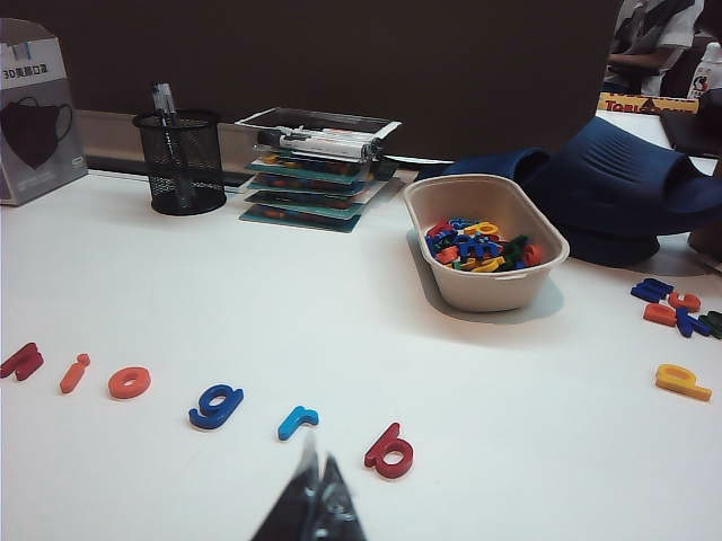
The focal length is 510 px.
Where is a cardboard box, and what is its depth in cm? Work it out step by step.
Pixel: (41, 147)
Endpoints: (43, 28), (43, 193)
Size in pixels = 193 − 28 = 165 px
Physical size ≈ 19.2 cm
Distance = focal length × physical size ÷ size in pixels = 510 × 19.2 ÷ 165 = 59.3 cm
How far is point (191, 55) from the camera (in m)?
0.725
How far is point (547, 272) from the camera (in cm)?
38.9
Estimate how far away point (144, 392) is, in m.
0.331
